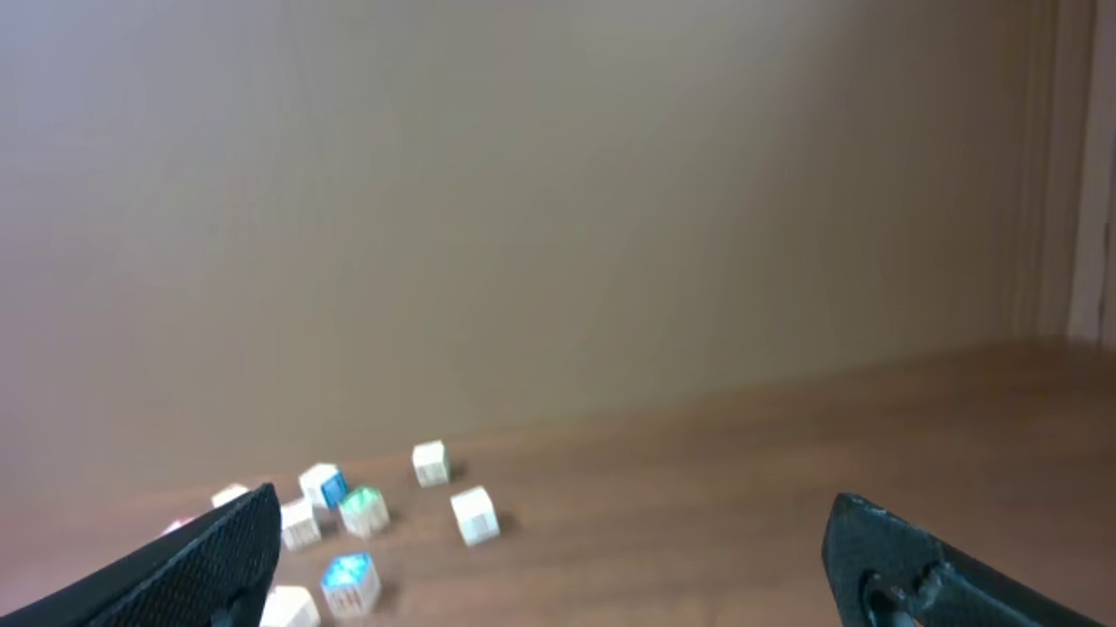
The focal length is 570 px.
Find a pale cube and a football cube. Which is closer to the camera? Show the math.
Pale cube: at (475, 511), depth ≈ 47.5 cm
Football cube: at (428, 458), depth ≈ 57.3 cm
Compare the depths: 47.5 < 57.3
Closer: pale cube
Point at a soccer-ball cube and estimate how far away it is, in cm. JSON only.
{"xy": [351, 582], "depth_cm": 41.6}
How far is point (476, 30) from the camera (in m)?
0.543
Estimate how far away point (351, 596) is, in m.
0.417
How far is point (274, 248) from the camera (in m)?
0.604
